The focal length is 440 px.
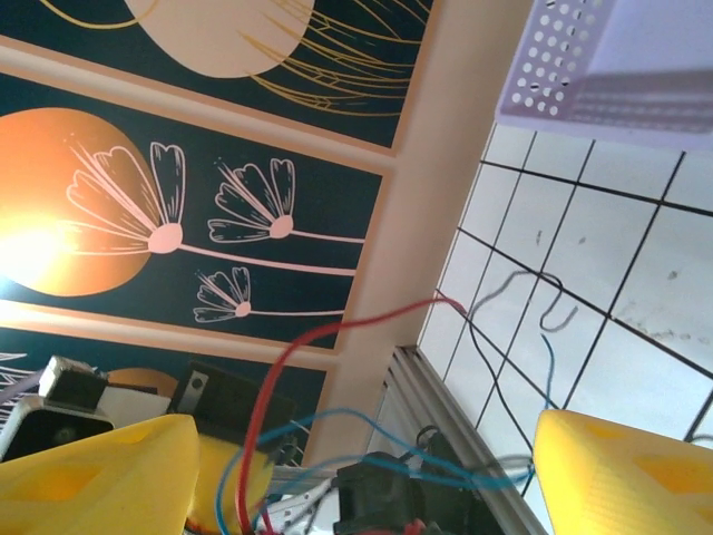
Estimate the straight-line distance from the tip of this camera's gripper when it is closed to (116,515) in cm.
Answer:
4.7

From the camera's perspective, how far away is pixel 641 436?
0.248 ft

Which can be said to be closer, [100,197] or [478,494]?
[478,494]

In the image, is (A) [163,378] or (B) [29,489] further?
(A) [163,378]

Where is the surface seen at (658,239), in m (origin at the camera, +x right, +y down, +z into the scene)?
(0.238, -0.026, 0.342)

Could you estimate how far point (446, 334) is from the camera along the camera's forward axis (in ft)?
2.07

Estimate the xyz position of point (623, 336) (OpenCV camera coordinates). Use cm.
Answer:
(21.8, 5.2, 35.6)

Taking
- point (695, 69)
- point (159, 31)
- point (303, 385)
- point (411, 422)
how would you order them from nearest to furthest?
point (695, 69) < point (159, 31) < point (411, 422) < point (303, 385)

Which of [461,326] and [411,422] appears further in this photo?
[411,422]

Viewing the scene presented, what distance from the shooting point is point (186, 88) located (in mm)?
593

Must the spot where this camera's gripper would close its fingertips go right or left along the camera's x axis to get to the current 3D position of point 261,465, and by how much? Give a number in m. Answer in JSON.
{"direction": "left", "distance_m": 0.044}

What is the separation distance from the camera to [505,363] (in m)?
0.49

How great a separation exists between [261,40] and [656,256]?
1.760 ft

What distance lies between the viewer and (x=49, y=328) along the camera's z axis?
25.76 inches

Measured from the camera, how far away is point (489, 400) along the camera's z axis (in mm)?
505

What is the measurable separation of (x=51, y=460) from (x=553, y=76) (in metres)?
0.51

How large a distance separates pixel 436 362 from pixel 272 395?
42.4 centimetres

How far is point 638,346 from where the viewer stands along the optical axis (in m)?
0.34

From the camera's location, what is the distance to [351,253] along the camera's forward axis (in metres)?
0.72

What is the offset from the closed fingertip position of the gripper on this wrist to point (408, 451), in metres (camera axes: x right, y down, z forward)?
(0.075, 0.230, 0.552)

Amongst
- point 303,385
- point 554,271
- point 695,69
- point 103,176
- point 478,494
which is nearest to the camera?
point 695,69

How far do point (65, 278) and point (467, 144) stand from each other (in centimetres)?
63.8

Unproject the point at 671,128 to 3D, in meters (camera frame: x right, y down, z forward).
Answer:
(0.249, -0.113, 0.345)

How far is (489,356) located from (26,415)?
450mm

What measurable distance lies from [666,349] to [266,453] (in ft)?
0.97

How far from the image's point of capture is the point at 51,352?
66.7cm

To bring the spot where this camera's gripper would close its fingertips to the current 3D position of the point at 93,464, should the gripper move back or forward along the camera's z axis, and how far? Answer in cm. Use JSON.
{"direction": "back", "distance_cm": 2.3}
